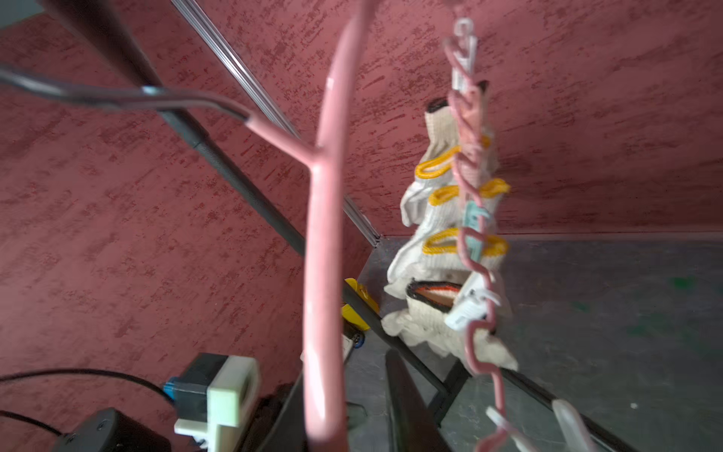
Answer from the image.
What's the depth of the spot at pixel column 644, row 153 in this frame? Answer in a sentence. I'd say 400 mm.
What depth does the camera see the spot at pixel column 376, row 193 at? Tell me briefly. Close to 837 mm.
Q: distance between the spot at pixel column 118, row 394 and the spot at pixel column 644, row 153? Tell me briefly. About 1075 mm, straight-line.
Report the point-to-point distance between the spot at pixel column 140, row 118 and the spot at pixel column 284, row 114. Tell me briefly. roughly 346 mm
